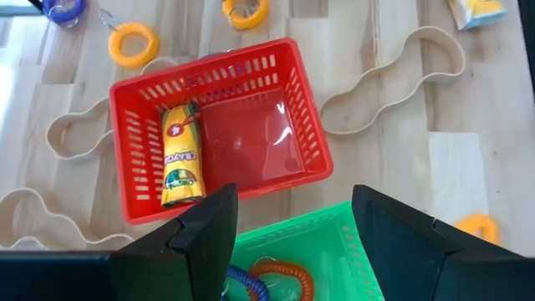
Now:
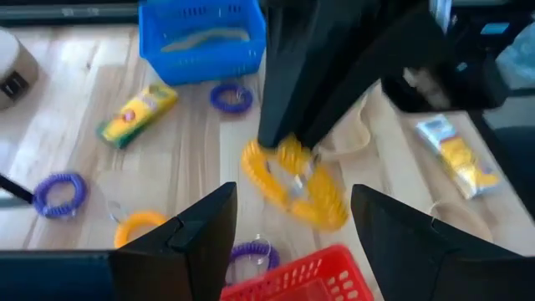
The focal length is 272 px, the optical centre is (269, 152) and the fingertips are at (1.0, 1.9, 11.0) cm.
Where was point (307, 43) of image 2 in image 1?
out of view
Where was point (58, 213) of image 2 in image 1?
[62, 18]
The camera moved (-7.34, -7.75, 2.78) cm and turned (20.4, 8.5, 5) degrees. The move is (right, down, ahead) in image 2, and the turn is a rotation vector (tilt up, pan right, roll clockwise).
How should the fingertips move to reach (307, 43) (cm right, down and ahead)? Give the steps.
Match in image 1: out of view, so can't triangulate
Depth by eye: about 9.3 cm
Right of the camera = (x - centre x) * depth / focal length = (307 - 269) * 9.3 / 272 = 1.3 cm
Down from the camera = (y - centre y) * depth / focal length = (43 - 152) * 9.3 / 272 = -3.7 cm
From the fingertips = (right, down, depth) - fingertips = (1.3, -3.7, 9.3) - (1.0, 1.9, 11.0) = (0.3, -5.6, -1.7) cm
Between the fingers? no
